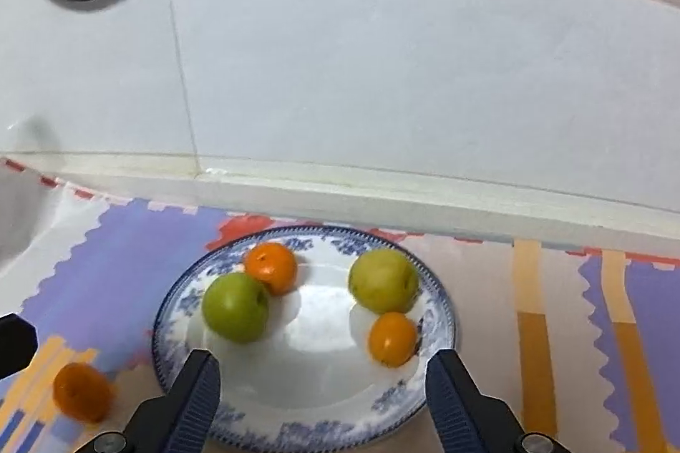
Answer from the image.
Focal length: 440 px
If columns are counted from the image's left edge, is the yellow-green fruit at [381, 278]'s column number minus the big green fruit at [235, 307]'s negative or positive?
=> positive
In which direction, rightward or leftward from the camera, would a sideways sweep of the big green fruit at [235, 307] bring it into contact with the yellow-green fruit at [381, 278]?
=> rightward
